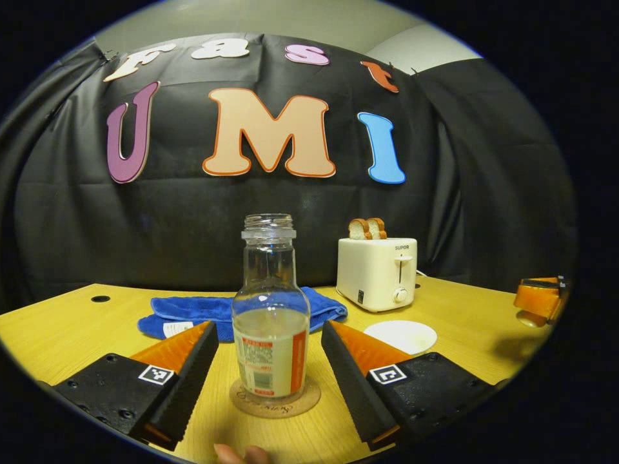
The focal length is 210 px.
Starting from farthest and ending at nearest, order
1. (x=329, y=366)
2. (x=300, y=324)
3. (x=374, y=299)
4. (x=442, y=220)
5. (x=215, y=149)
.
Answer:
(x=442, y=220)
(x=215, y=149)
(x=374, y=299)
(x=329, y=366)
(x=300, y=324)

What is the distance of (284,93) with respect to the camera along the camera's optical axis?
1.557 ft

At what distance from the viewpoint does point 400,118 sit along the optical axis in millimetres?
623

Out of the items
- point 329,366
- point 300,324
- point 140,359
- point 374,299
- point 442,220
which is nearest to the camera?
point 140,359

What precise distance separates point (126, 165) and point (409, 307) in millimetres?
775

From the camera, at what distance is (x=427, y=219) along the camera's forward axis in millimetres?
628

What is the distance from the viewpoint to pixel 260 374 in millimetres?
118

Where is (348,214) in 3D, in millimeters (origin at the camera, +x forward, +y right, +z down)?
(564, 109, -55)

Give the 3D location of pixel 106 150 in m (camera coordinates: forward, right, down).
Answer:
(0.335, -0.576, -0.289)

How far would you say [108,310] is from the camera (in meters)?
0.234

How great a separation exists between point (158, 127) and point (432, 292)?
84.8cm

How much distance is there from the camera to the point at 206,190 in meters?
0.434

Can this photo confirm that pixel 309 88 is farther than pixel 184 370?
Yes

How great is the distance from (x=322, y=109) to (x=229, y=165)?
13.65 inches

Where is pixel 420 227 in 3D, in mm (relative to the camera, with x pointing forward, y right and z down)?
(613, 371, -17)

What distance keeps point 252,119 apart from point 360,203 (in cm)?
39.0

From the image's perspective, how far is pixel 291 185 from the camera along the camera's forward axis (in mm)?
499

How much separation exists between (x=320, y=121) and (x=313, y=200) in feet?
0.883

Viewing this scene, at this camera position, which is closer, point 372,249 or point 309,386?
point 309,386

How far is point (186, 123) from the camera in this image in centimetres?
39.1

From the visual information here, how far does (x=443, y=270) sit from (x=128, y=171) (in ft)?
3.306

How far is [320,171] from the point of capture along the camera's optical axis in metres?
0.518

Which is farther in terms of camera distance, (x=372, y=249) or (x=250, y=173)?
(x=250, y=173)
